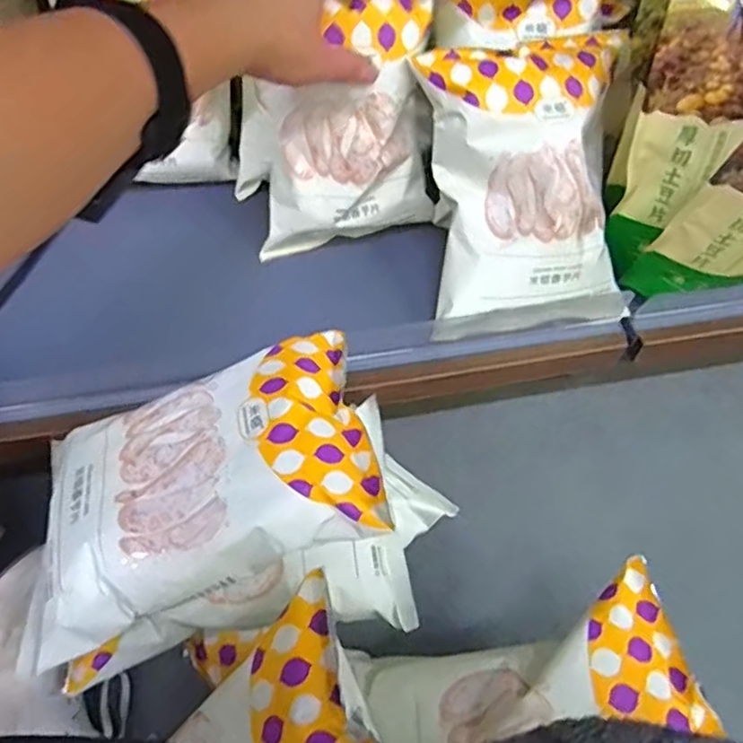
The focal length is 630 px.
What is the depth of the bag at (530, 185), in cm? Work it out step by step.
Opposite edges: (517, 48), (517, 328)
Actual span ≈ 21.2 cm
Apparent span = 328 − 48 = 280 px
Distance = focal length × actual span / apparent span = 630 × 21.2 / 280 = 47.7 cm
